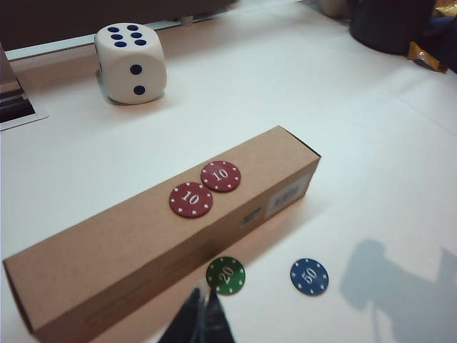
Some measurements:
### What's the depth to the die?
A: 419 millimetres
B: 73 millimetres
C: 234 millimetres
D: 131 millimetres
A

### Is the die left or right of the robot hand?
A: right
B: left
B

